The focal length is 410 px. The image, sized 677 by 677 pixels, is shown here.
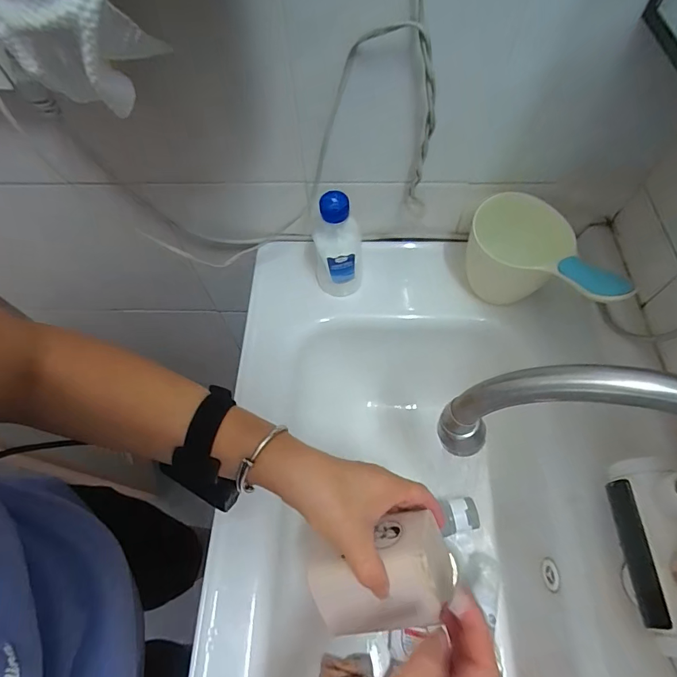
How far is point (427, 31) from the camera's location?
0.340m

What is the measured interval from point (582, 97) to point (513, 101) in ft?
0.212

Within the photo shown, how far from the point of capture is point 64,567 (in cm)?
27.4

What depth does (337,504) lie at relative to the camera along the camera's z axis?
0.287m

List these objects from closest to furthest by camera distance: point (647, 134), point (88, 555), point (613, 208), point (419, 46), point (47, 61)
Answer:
point (47, 61) → point (88, 555) → point (419, 46) → point (647, 134) → point (613, 208)

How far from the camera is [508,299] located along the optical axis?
1.648ft

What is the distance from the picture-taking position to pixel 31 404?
26.5cm

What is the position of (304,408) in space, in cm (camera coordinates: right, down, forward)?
(-4.8, 10.0, 57.6)

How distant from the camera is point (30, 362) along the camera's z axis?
0.260 meters

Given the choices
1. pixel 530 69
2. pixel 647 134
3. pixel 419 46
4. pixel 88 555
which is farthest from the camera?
pixel 647 134

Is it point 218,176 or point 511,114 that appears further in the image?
point 218,176

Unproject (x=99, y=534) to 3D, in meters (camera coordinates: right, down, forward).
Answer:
(-0.193, 0.158, 0.328)

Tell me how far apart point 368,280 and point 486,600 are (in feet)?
1.412

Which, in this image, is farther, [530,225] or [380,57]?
[530,225]

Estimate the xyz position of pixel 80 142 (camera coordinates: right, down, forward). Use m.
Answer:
(-0.266, -0.202, 0.417)

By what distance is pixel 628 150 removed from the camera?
1.421 ft

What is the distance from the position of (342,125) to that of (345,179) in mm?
71

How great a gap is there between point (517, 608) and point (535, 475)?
150 millimetres

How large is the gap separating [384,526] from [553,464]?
0.885 ft

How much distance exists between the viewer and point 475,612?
0.260 metres

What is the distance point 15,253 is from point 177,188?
0.357 meters

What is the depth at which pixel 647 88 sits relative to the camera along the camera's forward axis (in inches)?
15.06

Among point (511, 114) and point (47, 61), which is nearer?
point (47, 61)
